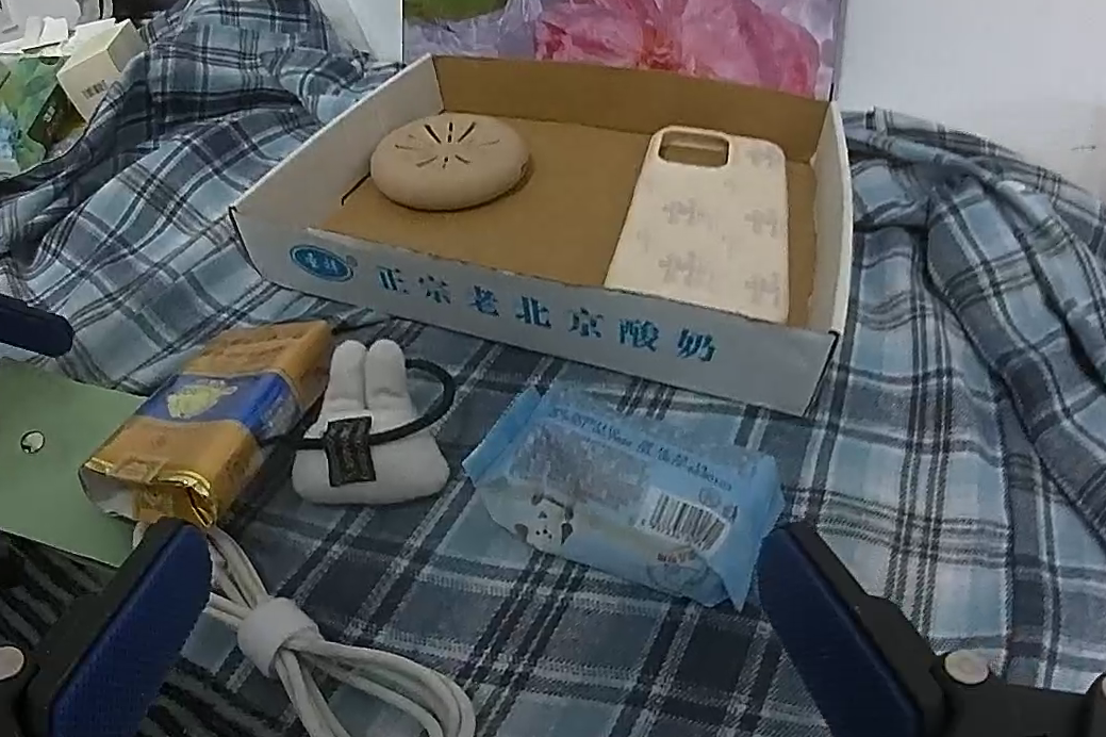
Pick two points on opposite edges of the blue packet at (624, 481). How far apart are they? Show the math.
Real size ≈ 4.2 cm
Opposite edges: (596, 568), (644, 420)
Apparent size = √((644 - 596)² + (568 - 420)²) = 156 px
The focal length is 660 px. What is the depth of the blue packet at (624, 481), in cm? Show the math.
Distance = focal length × real size / apparent size = 660 × 4.2 / 156 = 17.8 cm
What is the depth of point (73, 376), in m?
0.255
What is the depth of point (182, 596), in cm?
9.3
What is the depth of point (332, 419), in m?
0.195
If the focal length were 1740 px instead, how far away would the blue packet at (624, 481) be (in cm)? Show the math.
Distance = focal length × real size / apparent size = 1740 × 4.2 / 156 = 46.8 cm
